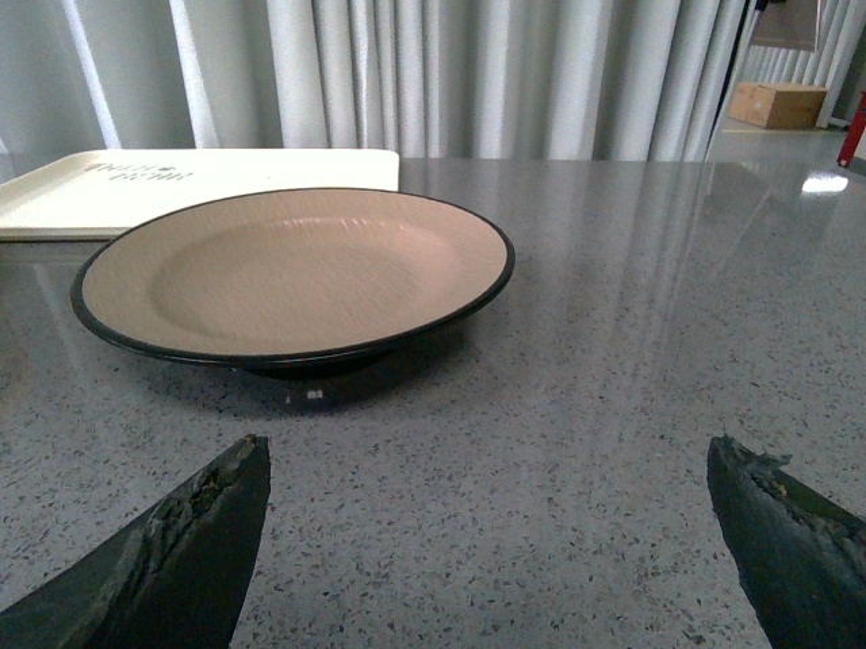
Prompt: Please estimate how far the plate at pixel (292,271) lies ahead of the gripper tips along its pointing axis. Reply in plain English.
Response: The plate: 228 millimeters.

Prompt: left or right of the jaws: the plate
Reply in plain English.
Response: Pretty sure it's left.

